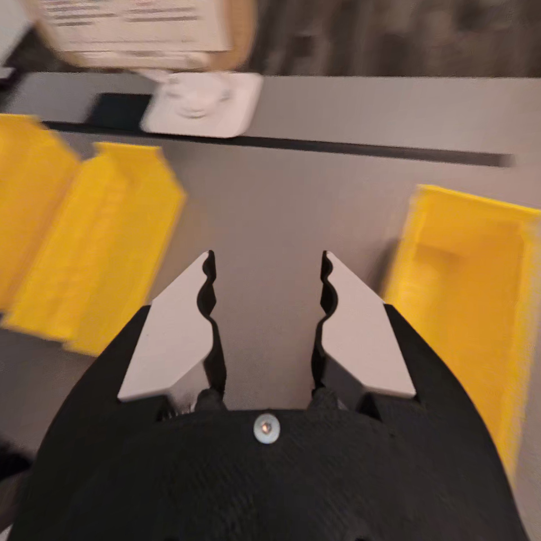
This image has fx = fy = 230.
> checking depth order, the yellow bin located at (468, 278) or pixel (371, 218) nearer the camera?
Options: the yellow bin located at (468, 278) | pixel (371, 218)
the yellow bin located at (468, 278)
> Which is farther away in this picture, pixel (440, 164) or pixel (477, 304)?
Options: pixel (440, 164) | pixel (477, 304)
pixel (440, 164)
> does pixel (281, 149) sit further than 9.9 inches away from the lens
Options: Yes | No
Yes
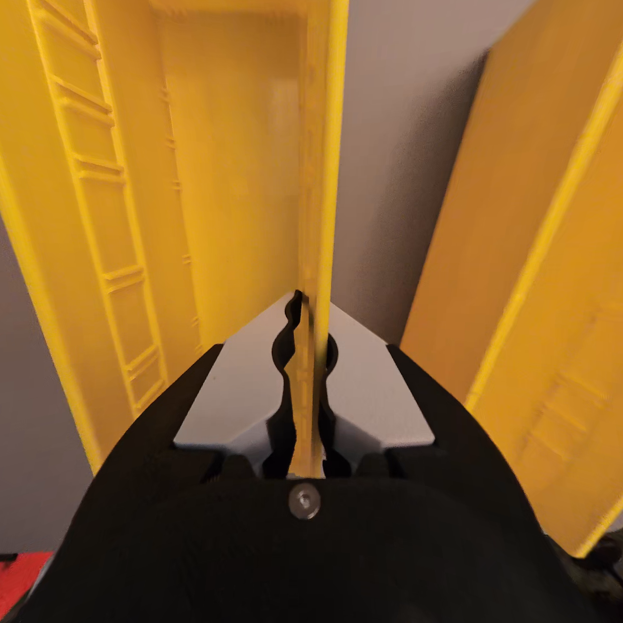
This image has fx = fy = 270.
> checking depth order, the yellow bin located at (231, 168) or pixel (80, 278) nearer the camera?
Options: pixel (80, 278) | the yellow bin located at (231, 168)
pixel (80, 278)
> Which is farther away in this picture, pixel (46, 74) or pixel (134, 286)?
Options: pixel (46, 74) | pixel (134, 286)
pixel (134, 286)
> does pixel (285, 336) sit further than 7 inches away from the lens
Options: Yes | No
No
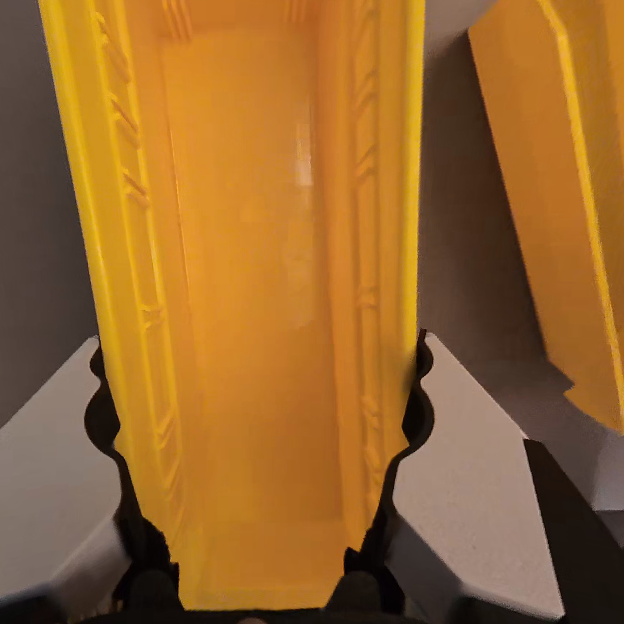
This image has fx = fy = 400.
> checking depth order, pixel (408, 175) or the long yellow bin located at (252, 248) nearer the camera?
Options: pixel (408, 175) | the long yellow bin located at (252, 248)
pixel (408, 175)
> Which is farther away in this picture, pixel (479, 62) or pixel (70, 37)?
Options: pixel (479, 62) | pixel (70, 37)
pixel (479, 62)
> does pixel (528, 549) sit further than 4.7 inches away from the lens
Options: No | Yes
No
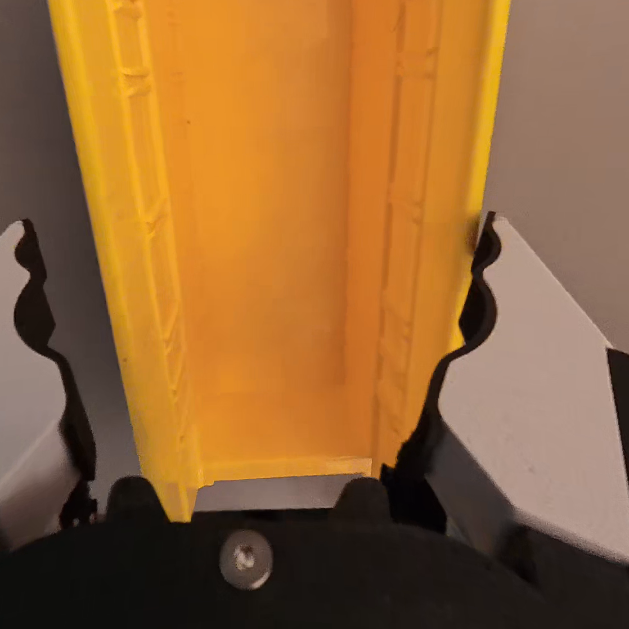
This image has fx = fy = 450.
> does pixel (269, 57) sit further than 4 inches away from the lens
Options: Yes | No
Yes
